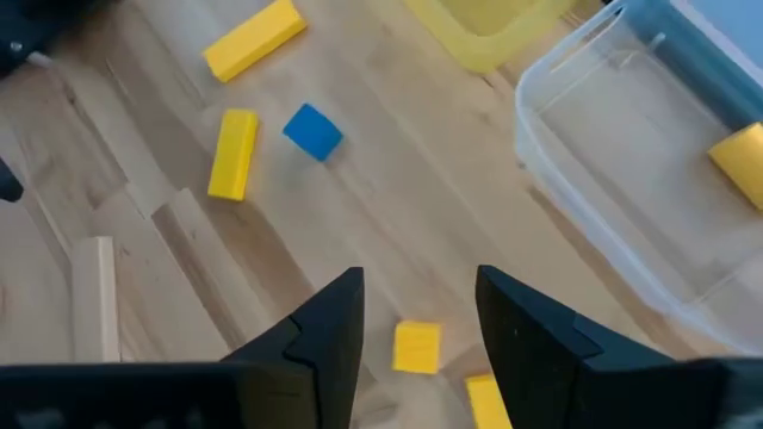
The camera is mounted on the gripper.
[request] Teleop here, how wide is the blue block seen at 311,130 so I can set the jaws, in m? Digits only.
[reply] 0.039
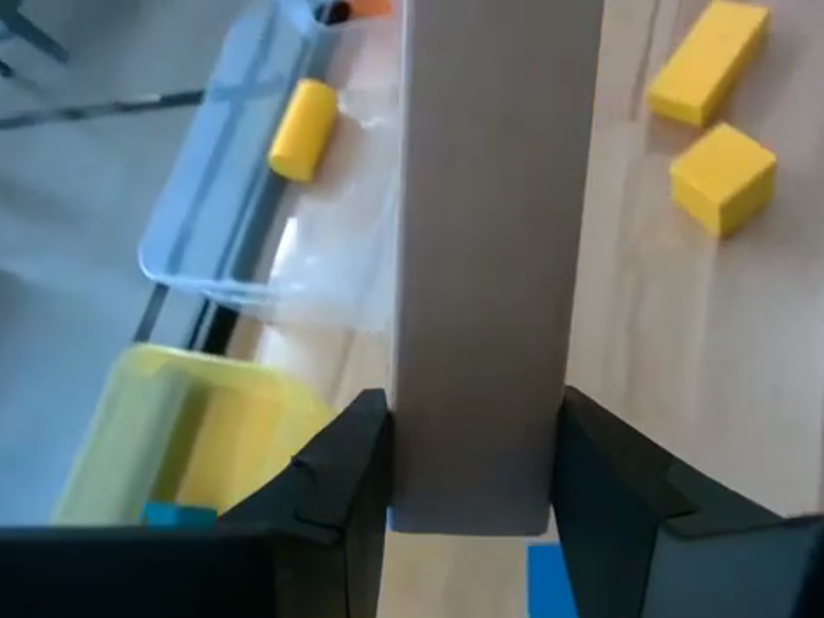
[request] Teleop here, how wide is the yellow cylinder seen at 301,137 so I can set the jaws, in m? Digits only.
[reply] 0.033
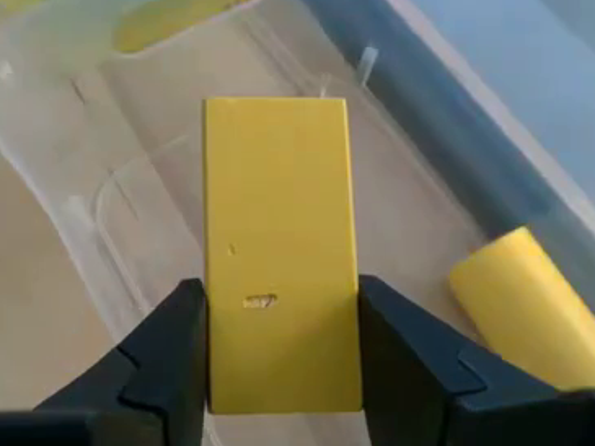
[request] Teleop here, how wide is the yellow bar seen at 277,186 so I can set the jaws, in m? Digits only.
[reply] 0.028
